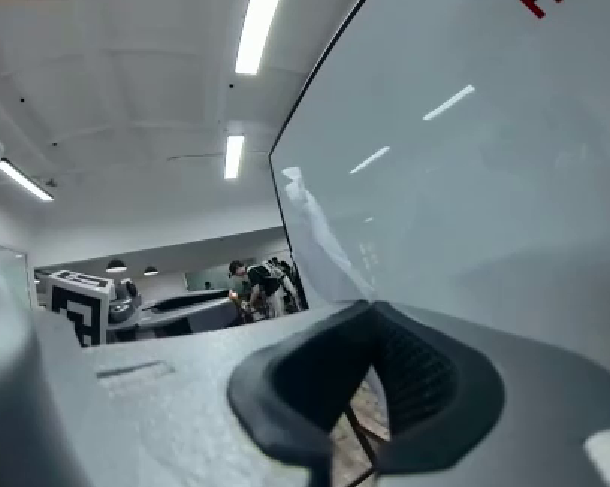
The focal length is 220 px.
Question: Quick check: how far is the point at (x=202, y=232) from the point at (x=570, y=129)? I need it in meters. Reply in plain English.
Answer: The Euclidean distance from the point at (x=202, y=232) to the point at (x=570, y=129) measures 5.165 meters.

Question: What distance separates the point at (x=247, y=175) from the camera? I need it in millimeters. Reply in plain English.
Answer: The point at (x=247, y=175) is at a depth of 4941 millimeters.

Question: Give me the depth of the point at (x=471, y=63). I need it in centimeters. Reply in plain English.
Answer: Relative to the camera, the point at (x=471, y=63) sits at a depth of 19.6 centimeters.

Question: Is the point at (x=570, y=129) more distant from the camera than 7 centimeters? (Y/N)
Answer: Y

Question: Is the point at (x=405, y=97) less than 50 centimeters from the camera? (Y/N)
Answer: Y

